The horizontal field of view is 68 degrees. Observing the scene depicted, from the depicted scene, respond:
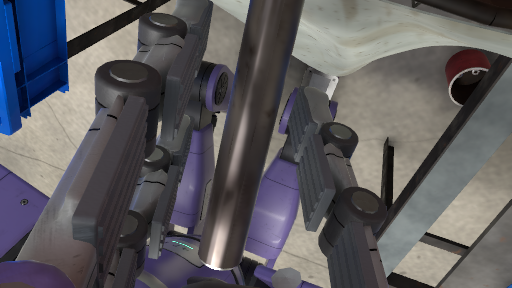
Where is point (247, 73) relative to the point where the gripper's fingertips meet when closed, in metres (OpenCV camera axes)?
(0.001, -0.014, -0.025)

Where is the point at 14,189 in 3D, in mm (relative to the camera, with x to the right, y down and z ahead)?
(-255, 48, 401)

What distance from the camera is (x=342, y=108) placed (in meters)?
1.156

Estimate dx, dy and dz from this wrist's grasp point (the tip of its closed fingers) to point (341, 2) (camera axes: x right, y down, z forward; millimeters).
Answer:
(45, -59, 30)

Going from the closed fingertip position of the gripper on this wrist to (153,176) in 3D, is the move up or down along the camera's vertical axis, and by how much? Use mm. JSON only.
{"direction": "down", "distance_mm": 22}

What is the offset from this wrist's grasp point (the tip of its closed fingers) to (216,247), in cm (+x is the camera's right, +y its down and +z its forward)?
(-1.1, 5.0, -0.8)

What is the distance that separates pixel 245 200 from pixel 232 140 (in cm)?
2.4

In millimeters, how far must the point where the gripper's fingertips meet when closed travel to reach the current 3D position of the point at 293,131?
24

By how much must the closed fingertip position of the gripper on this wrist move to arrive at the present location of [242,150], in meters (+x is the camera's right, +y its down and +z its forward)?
(-0.001, 0.012, -0.019)

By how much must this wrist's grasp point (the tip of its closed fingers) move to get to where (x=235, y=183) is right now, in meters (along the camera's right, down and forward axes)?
(-0.004, 0.024, -0.016)

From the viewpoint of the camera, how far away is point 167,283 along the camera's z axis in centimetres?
39.1

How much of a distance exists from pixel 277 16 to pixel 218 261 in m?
0.093

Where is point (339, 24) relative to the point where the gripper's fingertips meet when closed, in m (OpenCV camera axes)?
(0.052, -0.059, 0.064)

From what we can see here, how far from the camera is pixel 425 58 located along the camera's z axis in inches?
39.40

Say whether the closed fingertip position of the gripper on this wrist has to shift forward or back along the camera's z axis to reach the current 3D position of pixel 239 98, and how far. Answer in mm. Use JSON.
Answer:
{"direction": "back", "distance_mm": 22}

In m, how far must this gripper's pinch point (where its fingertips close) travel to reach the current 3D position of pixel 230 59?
1.054

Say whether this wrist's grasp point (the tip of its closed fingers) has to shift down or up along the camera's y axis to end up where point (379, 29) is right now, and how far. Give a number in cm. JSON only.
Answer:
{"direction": "up", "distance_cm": 5.8}

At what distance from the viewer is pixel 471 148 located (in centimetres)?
54.9

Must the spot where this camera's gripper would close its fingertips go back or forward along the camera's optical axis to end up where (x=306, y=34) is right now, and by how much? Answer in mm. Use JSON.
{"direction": "forward", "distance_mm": 173}
